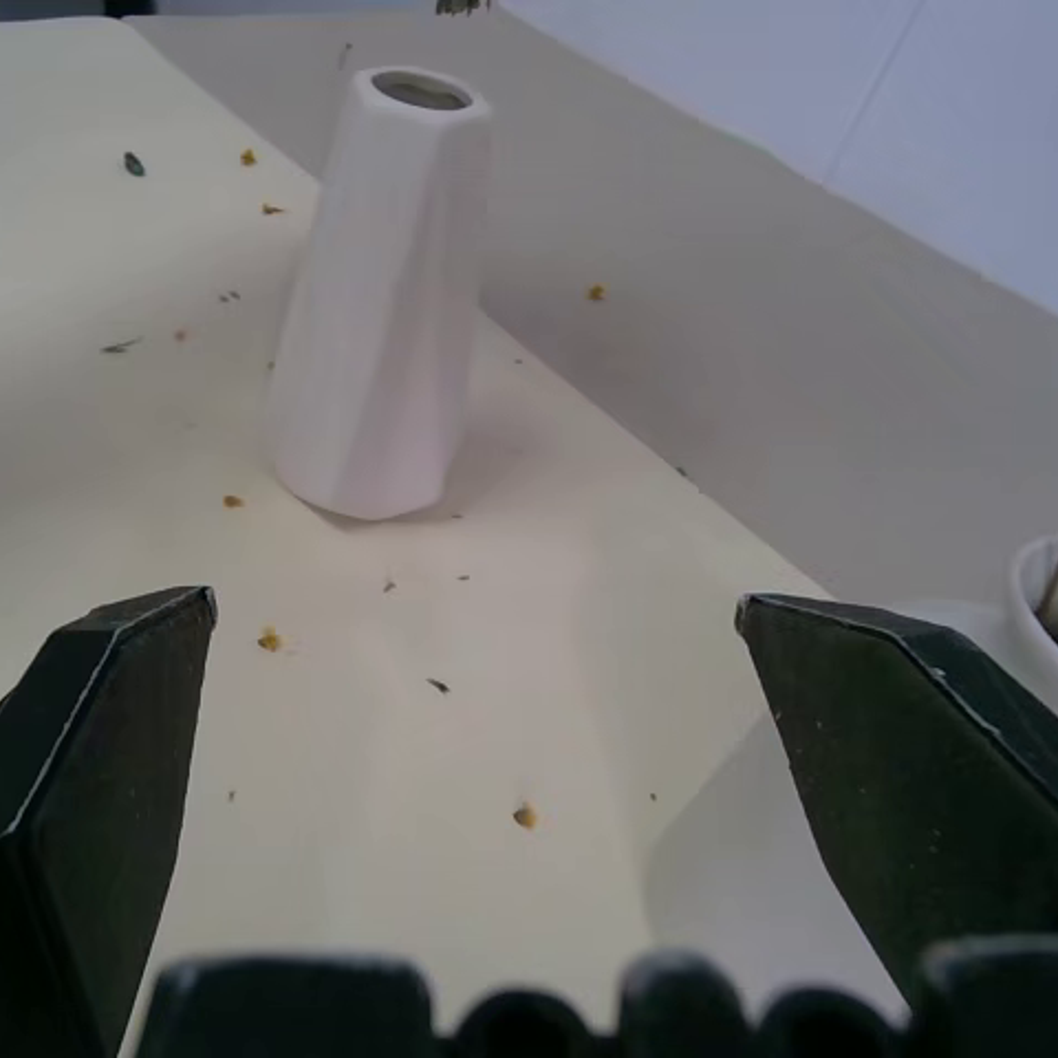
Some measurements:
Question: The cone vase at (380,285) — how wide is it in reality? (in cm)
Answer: ~6.0 cm

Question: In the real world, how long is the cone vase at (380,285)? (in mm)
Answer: ~149 mm

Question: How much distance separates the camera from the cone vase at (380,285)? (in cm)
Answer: ~27.1 cm

